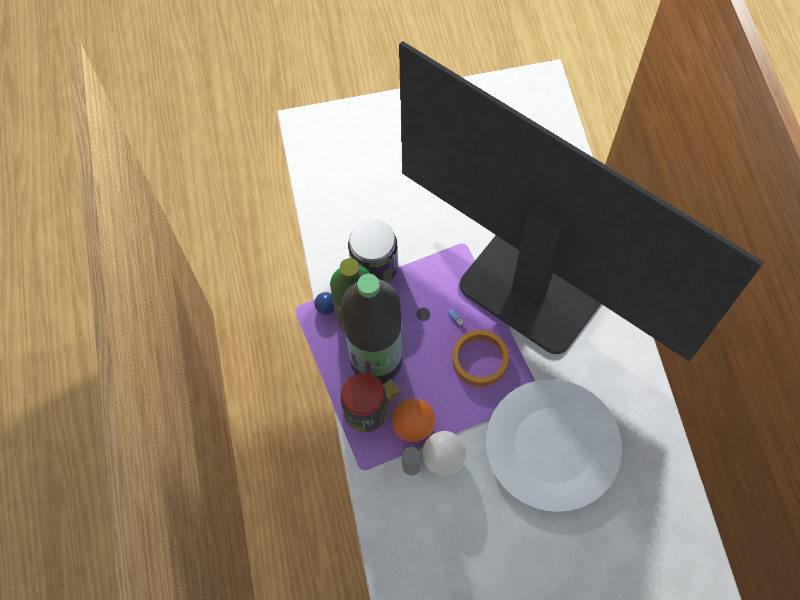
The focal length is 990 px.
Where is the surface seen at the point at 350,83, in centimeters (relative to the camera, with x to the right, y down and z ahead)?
(-14.8, -64.7, 294.6)

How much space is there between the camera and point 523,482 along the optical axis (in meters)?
1.565

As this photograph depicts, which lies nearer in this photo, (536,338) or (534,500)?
(534,500)

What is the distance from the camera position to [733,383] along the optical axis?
1833 millimetres

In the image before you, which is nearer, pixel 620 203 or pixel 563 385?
pixel 620 203

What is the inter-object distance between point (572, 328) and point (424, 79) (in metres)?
0.521

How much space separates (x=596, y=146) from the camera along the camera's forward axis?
2.847 meters

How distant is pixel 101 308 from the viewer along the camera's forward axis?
1414 mm

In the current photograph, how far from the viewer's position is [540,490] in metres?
1.560

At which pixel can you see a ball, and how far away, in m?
(444, 453), 1.528 m

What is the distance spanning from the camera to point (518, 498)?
1551 mm

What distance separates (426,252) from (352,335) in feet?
1.079

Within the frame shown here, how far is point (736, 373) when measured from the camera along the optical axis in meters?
1.810

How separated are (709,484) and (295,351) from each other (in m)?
1.102

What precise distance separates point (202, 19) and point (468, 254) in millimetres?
1696

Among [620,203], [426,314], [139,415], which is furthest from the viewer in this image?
[426,314]

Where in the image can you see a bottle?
(373, 327)

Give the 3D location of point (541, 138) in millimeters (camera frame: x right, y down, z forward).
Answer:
(189, -216, 1318)

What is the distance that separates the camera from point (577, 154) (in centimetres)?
129.2
